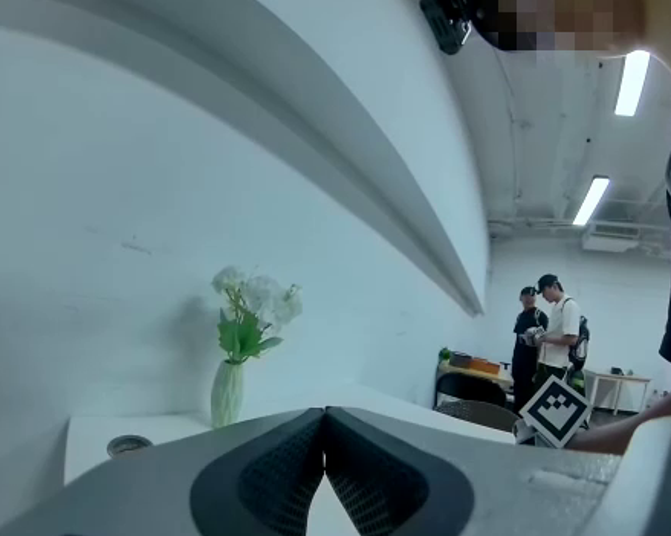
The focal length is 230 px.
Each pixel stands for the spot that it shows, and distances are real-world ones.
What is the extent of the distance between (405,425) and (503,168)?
366.0 centimetres

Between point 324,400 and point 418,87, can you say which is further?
point 418,87

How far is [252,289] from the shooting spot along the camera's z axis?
0.311m

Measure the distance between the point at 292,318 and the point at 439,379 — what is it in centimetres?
137.9

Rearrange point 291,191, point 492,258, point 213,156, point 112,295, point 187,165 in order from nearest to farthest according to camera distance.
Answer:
point 112,295
point 187,165
point 213,156
point 291,191
point 492,258

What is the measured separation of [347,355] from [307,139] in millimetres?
678

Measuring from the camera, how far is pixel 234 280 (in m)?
0.318

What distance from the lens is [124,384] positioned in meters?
0.265

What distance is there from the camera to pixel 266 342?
0.377m

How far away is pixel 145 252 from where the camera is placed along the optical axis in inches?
12.29

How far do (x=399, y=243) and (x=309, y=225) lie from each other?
1.952 ft

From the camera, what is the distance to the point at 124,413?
0.832 feet

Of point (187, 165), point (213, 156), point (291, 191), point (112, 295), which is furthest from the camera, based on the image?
point (291, 191)

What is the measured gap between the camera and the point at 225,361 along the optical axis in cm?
35.1

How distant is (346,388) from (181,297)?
1.918ft

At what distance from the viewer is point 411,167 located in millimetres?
737

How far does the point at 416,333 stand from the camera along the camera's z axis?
128.9 cm

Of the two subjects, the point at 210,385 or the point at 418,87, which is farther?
the point at 418,87

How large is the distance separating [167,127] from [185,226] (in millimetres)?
189

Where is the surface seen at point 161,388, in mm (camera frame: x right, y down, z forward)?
(-308, 208, 312)

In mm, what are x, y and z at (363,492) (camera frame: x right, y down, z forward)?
(12, 89, 68)

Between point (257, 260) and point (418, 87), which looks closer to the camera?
point (257, 260)

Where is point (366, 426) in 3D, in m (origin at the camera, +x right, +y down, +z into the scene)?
(0.013, 0.067, 0.083)
